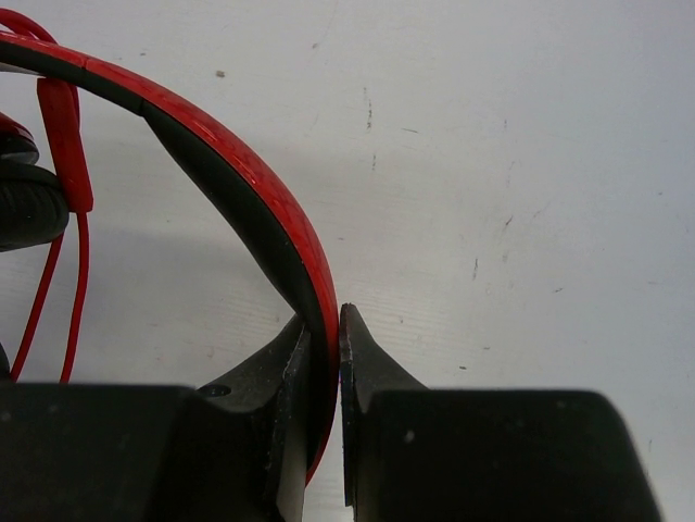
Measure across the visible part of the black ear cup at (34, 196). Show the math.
Actual span ≈ 2.4 cm
Edge pixels: (34, 165), (34, 245)
Span in pixels = 245 − 165 = 80 px
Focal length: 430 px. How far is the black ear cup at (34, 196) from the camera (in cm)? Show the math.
Depth = focal length × actual span / span in pixels = 430 × 2.4 / 80 = 12.9 cm
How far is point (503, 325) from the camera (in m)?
0.29
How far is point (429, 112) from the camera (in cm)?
31.9
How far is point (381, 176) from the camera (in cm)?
30.4
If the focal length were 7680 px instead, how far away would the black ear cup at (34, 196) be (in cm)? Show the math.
Depth = focal length × actual span / span in pixels = 7680 × 2.4 / 80 = 230.4 cm
